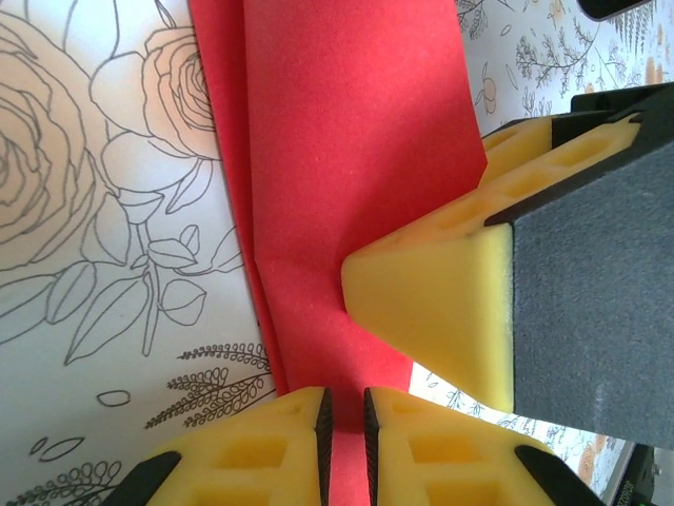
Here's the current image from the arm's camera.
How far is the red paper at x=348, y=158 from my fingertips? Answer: 2.2 in.
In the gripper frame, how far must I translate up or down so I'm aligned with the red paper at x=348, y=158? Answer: 2.1 in up.
